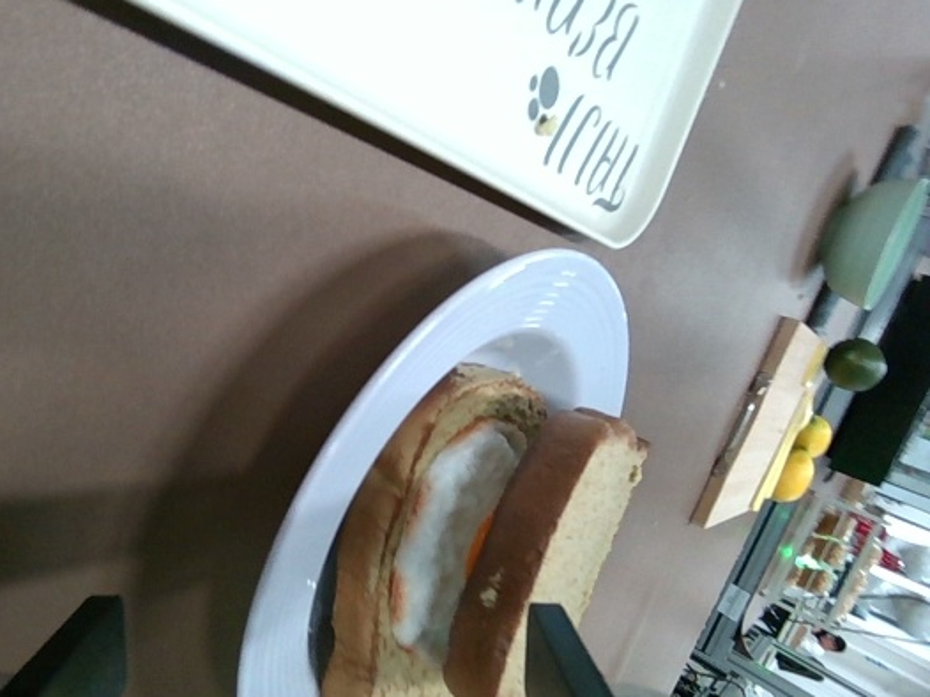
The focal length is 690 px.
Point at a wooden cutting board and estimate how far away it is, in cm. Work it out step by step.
Location: (778, 398)
Edges: (723, 521), (812, 332)
Size in the image = √((812 - 723)² + (521 - 332)²) = 209 px
Real size ≈ 23.3 cm
Distance from the camera = focal length · real size / size in the image = 690 · 23.3 / 209 = 76.9 cm
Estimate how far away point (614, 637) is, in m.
0.67
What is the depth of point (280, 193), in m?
0.17
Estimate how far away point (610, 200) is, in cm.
30.6
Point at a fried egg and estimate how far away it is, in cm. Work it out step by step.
Location: (457, 496)
Edges: (402, 645), (487, 418)
Size in the image = √((487 - 402)² + (645 - 418)²) = 242 px
Real size ≈ 8.2 cm
Distance from the camera = focal length · real size / size in the image = 690 · 8.2 / 242 = 23.4 cm
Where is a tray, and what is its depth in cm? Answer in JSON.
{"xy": [547, 71], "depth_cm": 23.4}
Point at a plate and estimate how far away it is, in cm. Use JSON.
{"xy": [543, 319], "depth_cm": 23.8}
